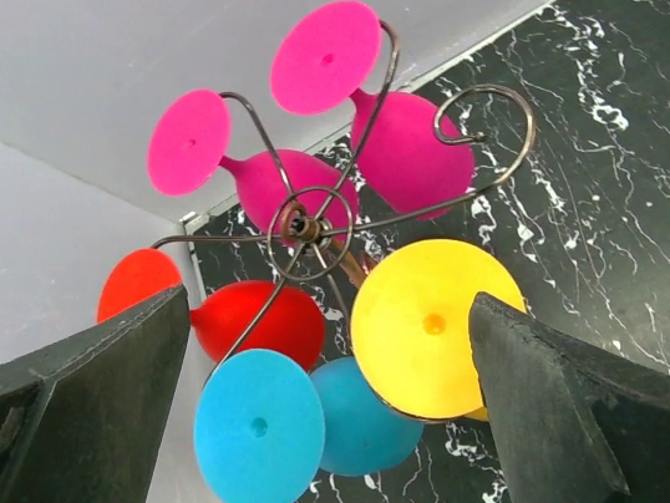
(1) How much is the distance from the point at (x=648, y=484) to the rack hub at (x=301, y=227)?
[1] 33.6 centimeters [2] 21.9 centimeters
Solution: 2
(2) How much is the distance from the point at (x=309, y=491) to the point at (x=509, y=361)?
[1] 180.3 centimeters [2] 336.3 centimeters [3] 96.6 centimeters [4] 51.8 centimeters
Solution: 4
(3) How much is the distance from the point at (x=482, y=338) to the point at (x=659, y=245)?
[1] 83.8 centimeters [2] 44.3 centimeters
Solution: 2
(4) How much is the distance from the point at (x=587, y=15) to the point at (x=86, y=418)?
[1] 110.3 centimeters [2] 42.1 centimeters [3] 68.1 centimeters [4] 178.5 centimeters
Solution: 3
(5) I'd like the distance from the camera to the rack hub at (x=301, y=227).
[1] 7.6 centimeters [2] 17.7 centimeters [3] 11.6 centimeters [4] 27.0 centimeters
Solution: 4
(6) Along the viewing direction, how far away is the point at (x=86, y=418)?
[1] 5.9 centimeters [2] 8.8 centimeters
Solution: 2
